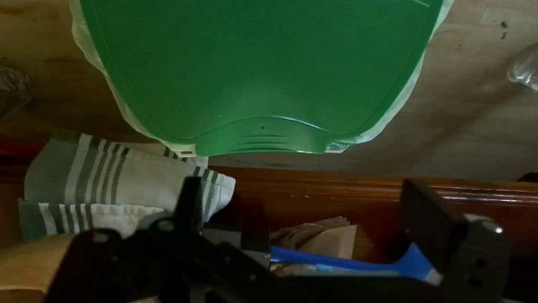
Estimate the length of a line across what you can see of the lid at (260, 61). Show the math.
Real size ≈ 24.6 cm
Endpoints: (102, 61), (417, 61)
Size in pixels = 417 - 102 = 315 px
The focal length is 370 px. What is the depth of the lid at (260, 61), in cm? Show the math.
Distance from the camera = focal length × real size / size in pixels = 370 × 24.6 / 315 = 28.9 cm
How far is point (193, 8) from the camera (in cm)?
26.6
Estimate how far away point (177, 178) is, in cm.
42.6
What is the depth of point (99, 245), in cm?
10.3
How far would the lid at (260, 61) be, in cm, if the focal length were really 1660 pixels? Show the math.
Distance from the camera = focal length × real size / size in pixels = 1660 × 24.6 / 315 = 129.6 cm
